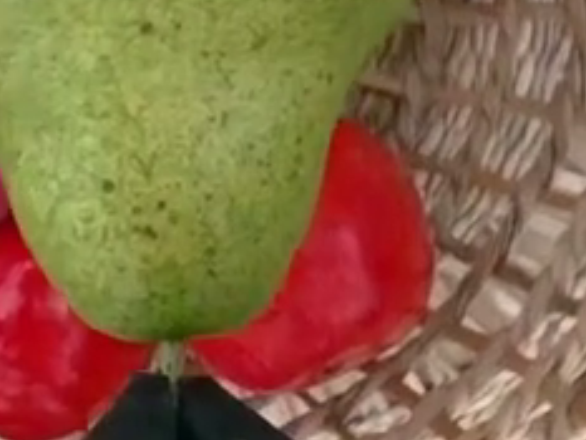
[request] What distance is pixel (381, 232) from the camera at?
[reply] 22.3 cm
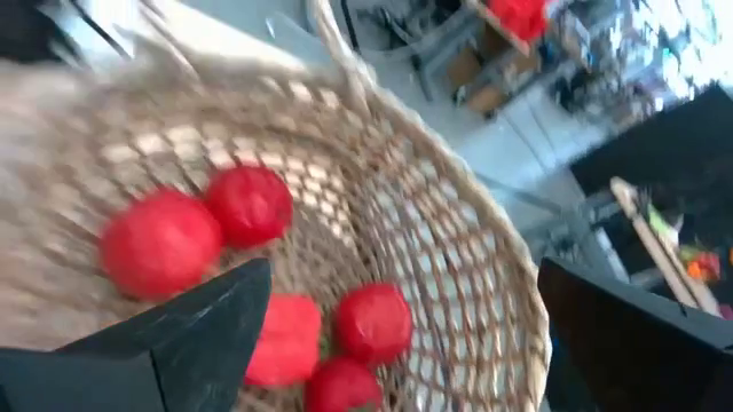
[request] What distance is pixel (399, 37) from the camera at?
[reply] 303.4 cm
